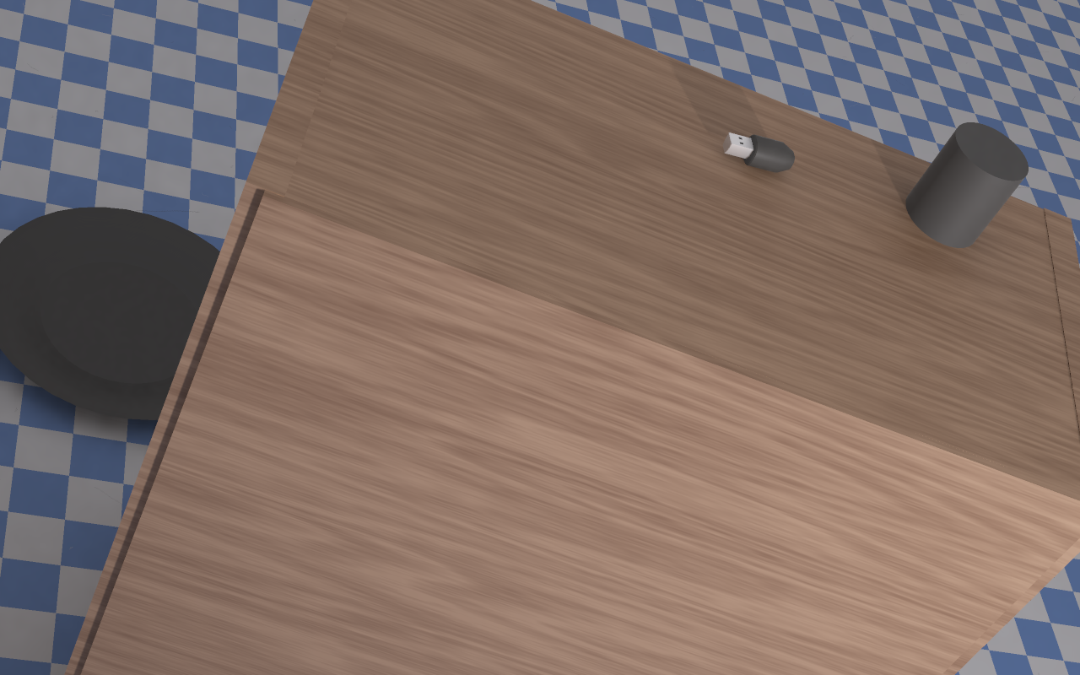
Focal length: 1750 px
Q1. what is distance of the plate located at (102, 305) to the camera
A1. 141.7 centimetres.

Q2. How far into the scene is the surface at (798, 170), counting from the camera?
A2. 84.2 centimetres.

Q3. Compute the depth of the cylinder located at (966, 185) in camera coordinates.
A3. 82.5 centimetres.

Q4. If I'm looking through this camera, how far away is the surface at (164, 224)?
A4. 148.4 centimetres.

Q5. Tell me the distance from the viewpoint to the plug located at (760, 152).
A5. 82.0 centimetres.

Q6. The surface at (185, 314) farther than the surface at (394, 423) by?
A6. 67.5 centimetres.

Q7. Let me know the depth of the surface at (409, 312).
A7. 72.3 centimetres.

